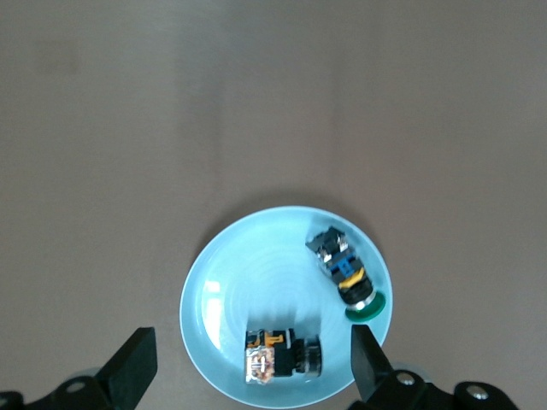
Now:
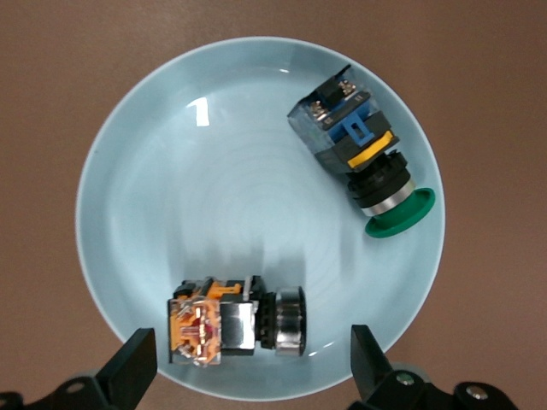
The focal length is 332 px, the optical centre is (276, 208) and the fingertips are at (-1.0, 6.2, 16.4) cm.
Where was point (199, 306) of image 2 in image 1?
[262, 351]
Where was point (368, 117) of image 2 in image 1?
[352, 259]
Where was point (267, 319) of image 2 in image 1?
[300, 357]
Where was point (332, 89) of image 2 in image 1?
[333, 246]
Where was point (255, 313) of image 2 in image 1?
[293, 354]
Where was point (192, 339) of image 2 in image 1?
[257, 369]
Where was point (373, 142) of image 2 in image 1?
[353, 275]
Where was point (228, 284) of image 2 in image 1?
[274, 334]
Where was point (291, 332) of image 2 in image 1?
[314, 367]
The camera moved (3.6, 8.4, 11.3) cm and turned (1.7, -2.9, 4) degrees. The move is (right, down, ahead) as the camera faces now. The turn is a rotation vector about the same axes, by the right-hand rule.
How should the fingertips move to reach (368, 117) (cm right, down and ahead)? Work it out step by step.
In image 1: (352, 259)
Lens distortion: small
Without the rotation = (352, 259) rotated by (-1.7, 2.9, -4) degrees = (374, 264)
Disparity in y = 264 - 117 = 147 px
Pixels from centre = 264 - 208 = 56 px
Depth = (focal length * move down - pixels from centre * move ahead) / disparity = (332 * 8.4 - 56 * 11.3) / 147 = (2788.8 - 632.8) / 147 = 2156 / 147 = 14.7 cm
Right of the camera = (x - centre x) * depth / focal length = (368 - 276) * 14.7 / 332 = 4.1 cm
Down from the camera = (y - centre y) * depth / focal length = (117 - 208) * 14.7 / 332 = -4.0 cm
Offset = (right, down, depth) - fingertips = (4.1, -4.0, 14.7) - (-1.0, 6.2, 16.4) = (5.1, -10.2, -1.7) cm
If I closed now, would that point be between the fingertips? no
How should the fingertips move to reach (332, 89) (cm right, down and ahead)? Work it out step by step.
In image 1: (333, 246)
Lens distortion: small
Without the rotation = (333, 246) rotated by (-1.7, 2.9, -4) degrees = (354, 252)
Disparity in y = 252 - 89 = 163 px
Pixels from centre = 252 - 208 = 44 px
Depth = (focal length * move down - pixels from centre * move ahead) / disparity = (332 * 8.4 - 44 * 11.3) / 163 = (2788.8 - 497.2) / 163 = 2291.6 / 163 = 14.1 cm
Right of the camera = (x - centre x) * depth / focal length = (332 - 276) * 14.1 / 332 = 2.4 cm
Down from the camera = (y - centre y) * depth / focal length = (89 - 208) * 14.1 / 332 = -5.1 cm
Offset = (right, down, depth) - fingertips = (2.4, -5.1, 14.1) - (-1.0, 6.2, 16.4) = (3.4, -11.3, -2.3) cm
If I closed now, would that point be between the fingertips? no
